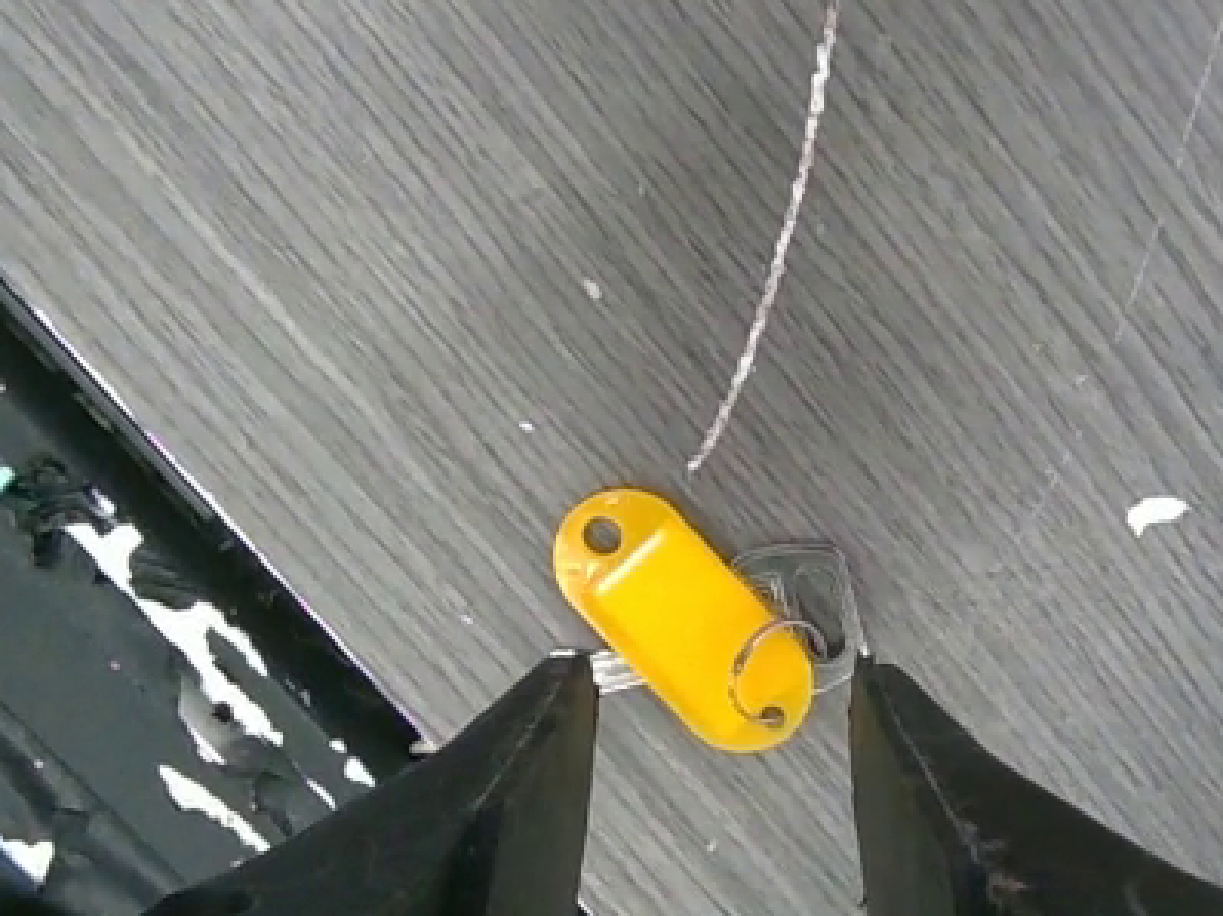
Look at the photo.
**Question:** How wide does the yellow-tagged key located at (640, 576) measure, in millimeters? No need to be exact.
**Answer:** approximately 21 mm

